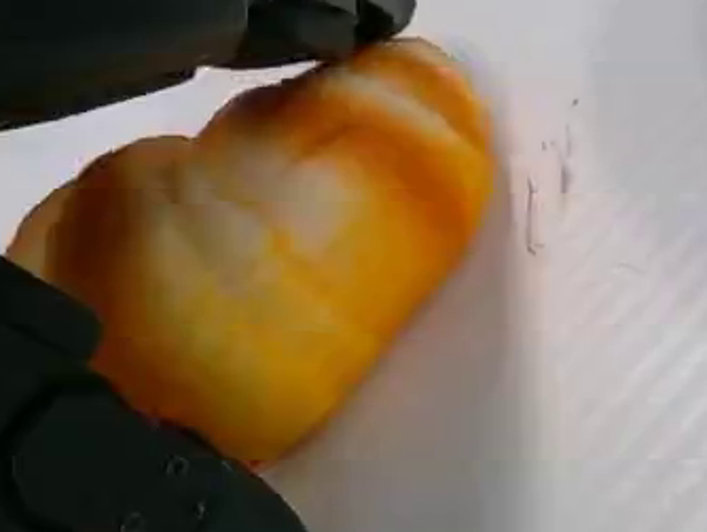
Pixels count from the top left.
Can you tell how far the spot at pixel 390,268 is from the camera?
0.139 m
What depth would a depth sensor at the camera report for the spot at pixel 377,522?
0.136 m
Looking at this photo, what's the depth of the spot at pixel 170,274?
0.125 m
Which one is more distant from the lens: the spot at pixel 238,441 or the spot at pixel 604,119?
The spot at pixel 604,119
Please estimate how far the spot at pixel 170,274 lies from the spot at pixel 390,268.
0.037 m
How far is the spot at pixel 276,109 from me, looking through this camera?
0.142 m
Say how far the spot at pixel 377,522 is from the spot at pixel 276,109.
0.071 m
Is the spot at pixel 674,240 nearer than 0.07 m to the camera or not? Yes or no?
No
